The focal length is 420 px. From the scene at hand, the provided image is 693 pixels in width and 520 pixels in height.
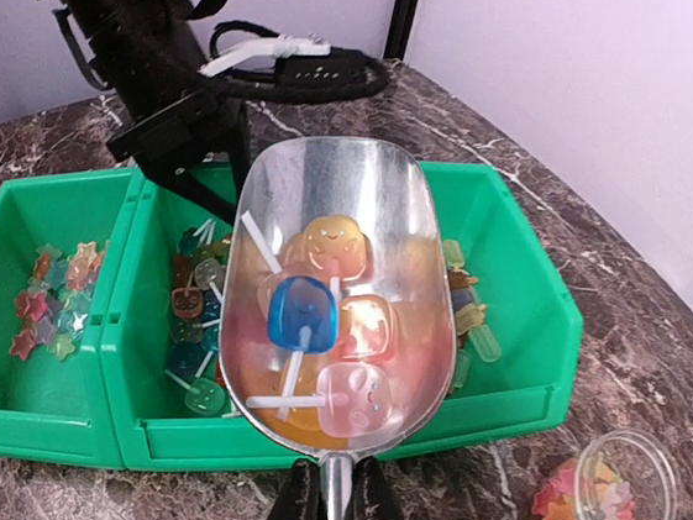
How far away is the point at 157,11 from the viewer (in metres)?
0.176

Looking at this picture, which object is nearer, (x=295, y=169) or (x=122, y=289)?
(x=295, y=169)

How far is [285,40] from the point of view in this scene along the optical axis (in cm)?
20.9

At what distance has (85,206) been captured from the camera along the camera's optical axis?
0.823 ft

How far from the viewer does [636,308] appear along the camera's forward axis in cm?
37.6

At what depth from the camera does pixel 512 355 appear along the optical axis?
25.7 centimetres

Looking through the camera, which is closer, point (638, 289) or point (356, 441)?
point (356, 441)

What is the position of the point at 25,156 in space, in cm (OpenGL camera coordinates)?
(-36.4, 11.9, -37.5)

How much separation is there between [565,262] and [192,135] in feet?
1.224

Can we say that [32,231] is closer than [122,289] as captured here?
No

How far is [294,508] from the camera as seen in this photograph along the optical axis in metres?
0.070

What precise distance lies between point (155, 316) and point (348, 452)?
0.176m

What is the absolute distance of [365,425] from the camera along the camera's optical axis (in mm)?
90

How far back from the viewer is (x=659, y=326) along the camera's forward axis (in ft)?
1.191

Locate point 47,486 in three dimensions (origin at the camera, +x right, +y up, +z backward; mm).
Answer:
(-176, -135, -182)

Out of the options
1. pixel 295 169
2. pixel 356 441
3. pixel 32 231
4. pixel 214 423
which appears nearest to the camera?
pixel 356 441

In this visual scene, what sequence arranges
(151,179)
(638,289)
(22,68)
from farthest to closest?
1. (22,68)
2. (638,289)
3. (151,179)

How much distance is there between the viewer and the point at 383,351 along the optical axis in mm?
102

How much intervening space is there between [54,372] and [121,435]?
0.103m

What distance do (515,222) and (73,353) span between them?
303 millimetres

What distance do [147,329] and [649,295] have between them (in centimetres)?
48.6

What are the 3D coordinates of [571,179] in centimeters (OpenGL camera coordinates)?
(31.9, 11.3, -53.6)

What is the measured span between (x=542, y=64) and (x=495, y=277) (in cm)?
41.3
